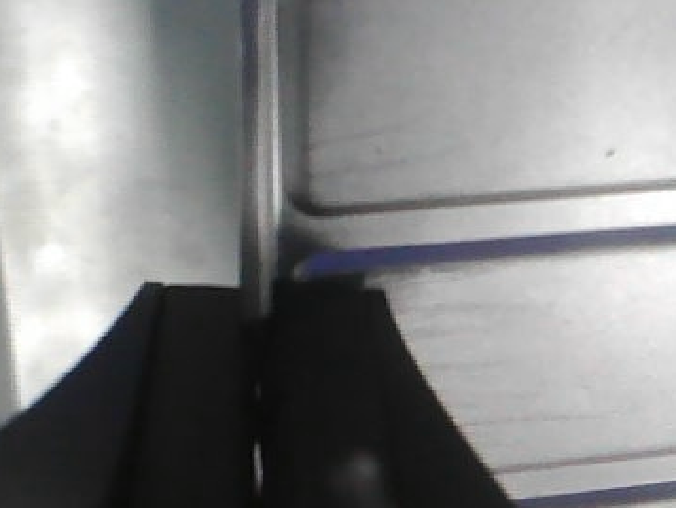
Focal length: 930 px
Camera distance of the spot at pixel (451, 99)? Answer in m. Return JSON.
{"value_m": 0.126}
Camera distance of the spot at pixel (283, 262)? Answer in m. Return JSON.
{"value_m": 0.119}
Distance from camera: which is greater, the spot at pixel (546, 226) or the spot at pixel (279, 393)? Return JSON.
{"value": "spot at pixel (546, 226)"}
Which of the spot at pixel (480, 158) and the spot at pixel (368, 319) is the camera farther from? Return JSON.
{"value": "spot at pixel (480, 158)"}
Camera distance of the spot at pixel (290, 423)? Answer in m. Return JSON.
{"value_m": 0.085}
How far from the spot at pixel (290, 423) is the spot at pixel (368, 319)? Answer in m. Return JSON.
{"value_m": 0.023}
